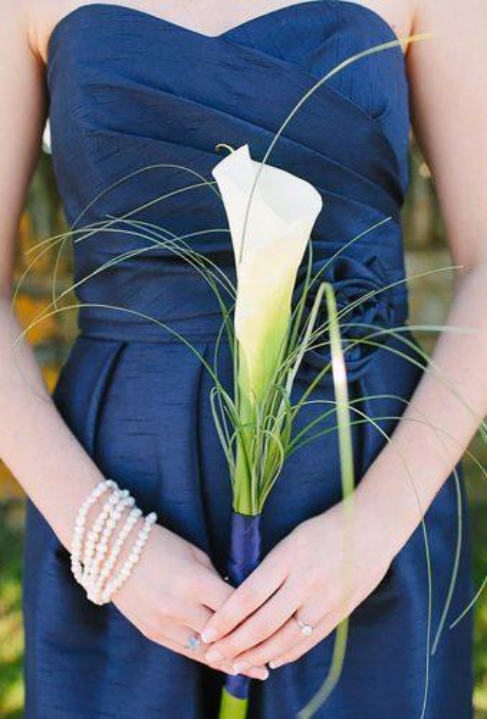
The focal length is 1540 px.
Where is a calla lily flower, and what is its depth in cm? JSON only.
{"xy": [265, 258], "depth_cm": 97.9}
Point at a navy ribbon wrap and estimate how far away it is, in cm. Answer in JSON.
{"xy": [240, 573], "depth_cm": 112.2}
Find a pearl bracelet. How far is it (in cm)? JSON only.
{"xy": [99, 539], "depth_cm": 115.1}
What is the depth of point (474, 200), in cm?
123.0
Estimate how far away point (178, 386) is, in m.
1.211
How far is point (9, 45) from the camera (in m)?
1.243
